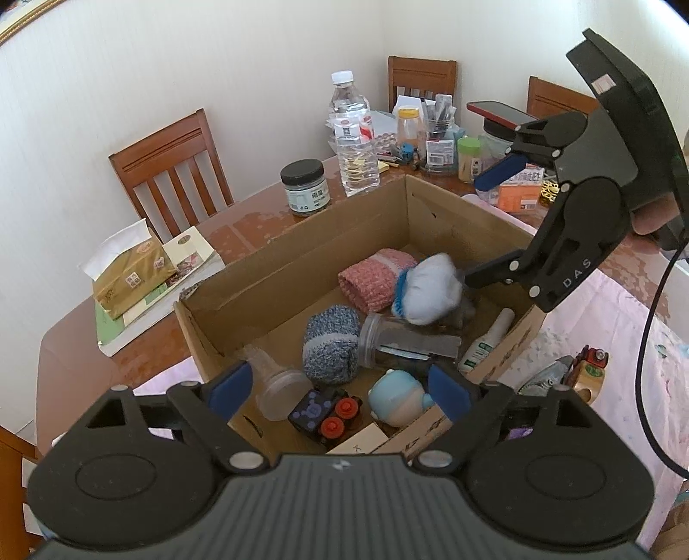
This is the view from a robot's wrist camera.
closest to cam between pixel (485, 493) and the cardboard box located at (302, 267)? Pixel (485, 493).
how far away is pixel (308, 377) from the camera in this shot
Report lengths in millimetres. Around 277 millimetres.
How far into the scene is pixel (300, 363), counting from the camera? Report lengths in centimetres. Around 32.7 centimetres.
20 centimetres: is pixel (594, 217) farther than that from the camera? No.
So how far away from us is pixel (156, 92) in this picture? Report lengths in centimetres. Around 83.5 centimetres.
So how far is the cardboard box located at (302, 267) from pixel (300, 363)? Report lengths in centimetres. Around 10.3 centimetres.
